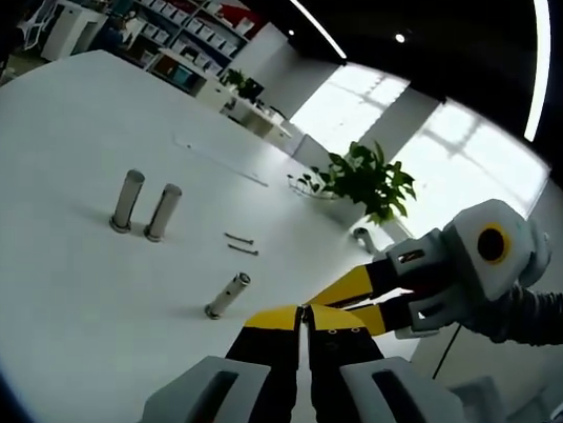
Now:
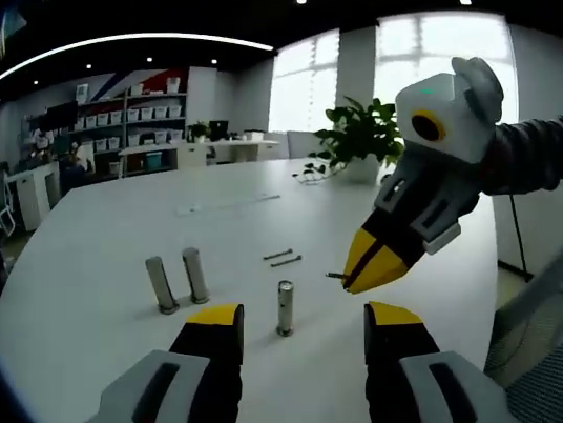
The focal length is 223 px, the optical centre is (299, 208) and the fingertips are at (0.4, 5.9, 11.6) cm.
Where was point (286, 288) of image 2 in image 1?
[243, 282]
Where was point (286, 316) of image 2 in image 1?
[224, 303]
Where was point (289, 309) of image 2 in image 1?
[230, 299]
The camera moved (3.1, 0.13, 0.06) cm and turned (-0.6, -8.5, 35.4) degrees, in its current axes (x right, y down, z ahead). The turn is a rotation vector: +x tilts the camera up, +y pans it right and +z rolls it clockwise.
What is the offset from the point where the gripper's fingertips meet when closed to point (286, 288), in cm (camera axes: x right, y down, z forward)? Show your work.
Same point in image 1: (243, 282)
Lens distortion: small
Corrected for the turn = (243, 282) rotated by (0.6, 8.5, -35.4) degrees = (327, 287)
Parallax in x = 327 − 286 = 41 px
Pixels from centre = 327 − 299 = 28 px
Depth = (focal length × move right − pixels from centre × move ahead) ÷ parallax = (223 × 3.1 − 28 × 0.06) ÷ 41 = (691.3 − 1.68) ÷ 41 = 689.62 ÷ 41 = 16.8 cm
Right of the camera ≈ -1.0 cm
Down from the camera ≈ 6.4 cm
From the fingertips = (right, down, depth) − fingertips = (-1.0, 6.4, 16.8) − (0.4, 5.9, 11.6) = (-1.4, 0.5, 5.2) cm
Between the fingers? no
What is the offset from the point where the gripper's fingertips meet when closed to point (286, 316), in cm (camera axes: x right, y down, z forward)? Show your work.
Same point in image 1: (224, 303)
Lens distortion: large, but it mostly cancels out here
Corrected for the turn = (224, 303) rotated by (0.6, 8.5, -35.4) degrees = (323, 314)
Parallax in x = 323 − 286 = 37 px
Pixels from centre = 323 − 299 = 24 px
Depth = (focal length × move right − pixels from centre × move ahead) ÷ parallax = (223 × 3.1 − 24 × 0.06) ÷ 37 = (691.3 − 1.44) ÷ 37 = 689.86 ÷ 37 = 18.6 cm
Right of the camera ≈ -1.2 cm
Down from the camera ≈ 9.8 cm
From the fingertips = (right, down, depth) − fingertips = (-1.2, 9.8, 18.6) − (0.4, 5.9, 11.6) = (-1.6, 3.9, 7.0) cm
Between the fingers? no
